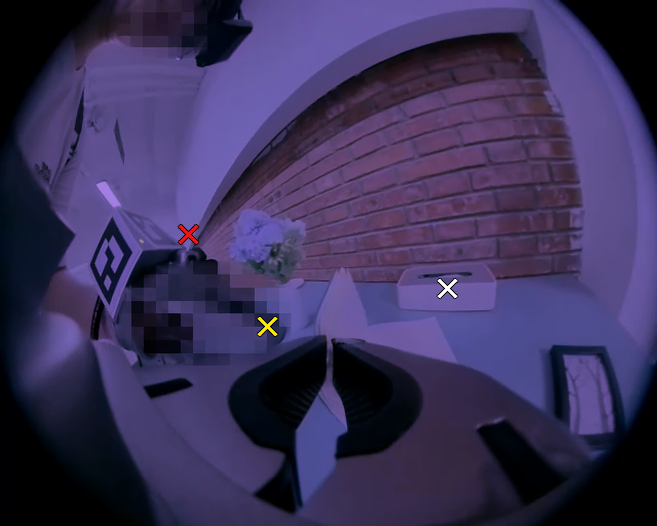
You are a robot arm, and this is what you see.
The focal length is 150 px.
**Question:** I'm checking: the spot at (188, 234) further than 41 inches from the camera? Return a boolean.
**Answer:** True

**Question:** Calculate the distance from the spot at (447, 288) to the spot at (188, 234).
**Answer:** That's roughly 137.9 inches.

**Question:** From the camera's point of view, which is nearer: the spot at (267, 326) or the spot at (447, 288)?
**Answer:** The spot at (267, 326) is closer to the camera.

